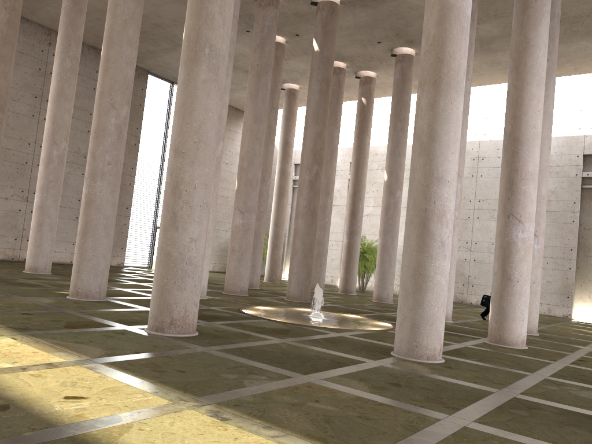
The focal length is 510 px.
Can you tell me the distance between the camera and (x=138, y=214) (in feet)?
90.5

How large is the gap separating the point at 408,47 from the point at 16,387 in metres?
19.9

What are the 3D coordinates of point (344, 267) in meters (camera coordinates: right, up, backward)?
(2.26, -2.12, -23.70)

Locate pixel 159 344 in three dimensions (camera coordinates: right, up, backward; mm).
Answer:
(-1963, -1772, -7393)

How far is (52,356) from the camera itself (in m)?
6.02

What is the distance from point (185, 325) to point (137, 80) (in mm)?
21633

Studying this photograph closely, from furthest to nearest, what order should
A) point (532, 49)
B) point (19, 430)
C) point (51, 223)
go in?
point (51, 223)
point (532, 49)
point (19, 430)

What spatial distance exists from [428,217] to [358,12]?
498 inches

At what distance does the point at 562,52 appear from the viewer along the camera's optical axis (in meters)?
20.1

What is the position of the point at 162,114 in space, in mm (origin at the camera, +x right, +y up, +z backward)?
(-7454, 5973, -28554)

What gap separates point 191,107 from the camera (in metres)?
8.45

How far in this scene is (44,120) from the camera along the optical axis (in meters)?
23.0

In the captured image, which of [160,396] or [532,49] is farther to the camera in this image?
[532,49]

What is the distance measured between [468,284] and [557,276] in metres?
4.02

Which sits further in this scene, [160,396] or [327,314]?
[327,314]

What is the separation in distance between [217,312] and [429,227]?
18.5 feet

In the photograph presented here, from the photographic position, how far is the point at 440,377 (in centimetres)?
716

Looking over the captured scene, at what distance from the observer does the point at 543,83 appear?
11.6 metres

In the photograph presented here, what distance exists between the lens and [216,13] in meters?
8.61

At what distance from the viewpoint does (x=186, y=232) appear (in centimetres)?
833

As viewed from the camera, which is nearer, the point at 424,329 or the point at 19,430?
the point at 19,430

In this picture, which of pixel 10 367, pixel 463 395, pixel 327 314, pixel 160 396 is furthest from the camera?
pixel 327 314

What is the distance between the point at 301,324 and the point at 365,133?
583 inches
